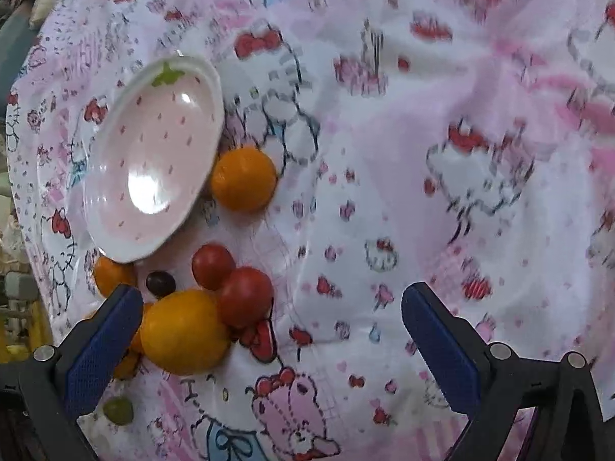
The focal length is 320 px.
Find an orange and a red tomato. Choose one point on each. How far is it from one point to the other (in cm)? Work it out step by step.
Orange: pixel (244, 176), depth ≈ 18.8 cm
Red tomato: pixel (247, 293), depth ≈ 17.5 cm
Gap in the image plane ≈ 6.8 cm
Depth gap = 18.8 - 17.5 = 1.3 cm
Total distance = √(gap in the image plane² + depth gap²) = √(6.8² + 1.3²) = 6.9 cm
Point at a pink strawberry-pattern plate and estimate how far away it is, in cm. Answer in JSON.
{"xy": [153, 151], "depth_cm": 29.0}
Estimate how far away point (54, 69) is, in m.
0.451
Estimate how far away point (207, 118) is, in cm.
25.5
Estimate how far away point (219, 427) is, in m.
0.165
